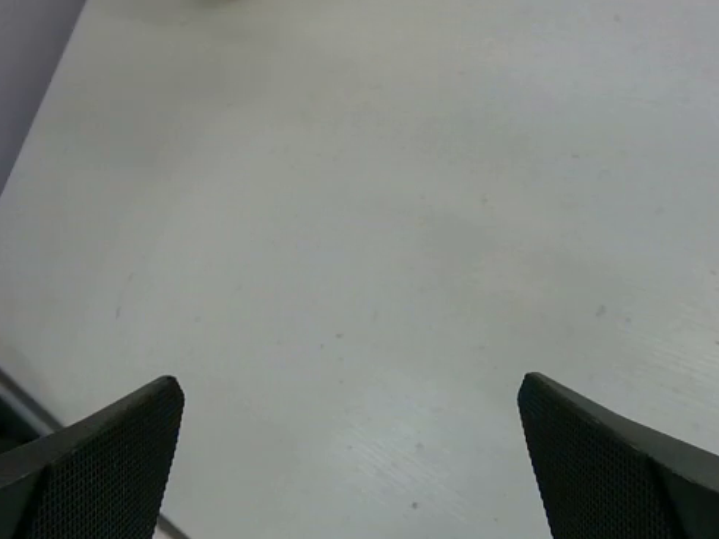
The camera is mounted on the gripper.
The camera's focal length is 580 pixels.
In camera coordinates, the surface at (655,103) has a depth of 34.3 centimetres.
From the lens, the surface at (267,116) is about 48.8 centimetres away.
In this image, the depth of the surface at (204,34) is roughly 55.3 centimetres.
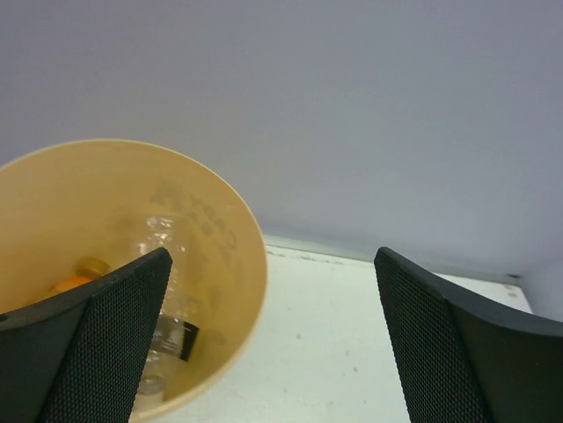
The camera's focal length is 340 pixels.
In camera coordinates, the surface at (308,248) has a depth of 65.7 centimetres.
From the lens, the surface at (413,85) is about 42.1 centimetres away.
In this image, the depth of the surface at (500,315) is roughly 7.7 centimetres.
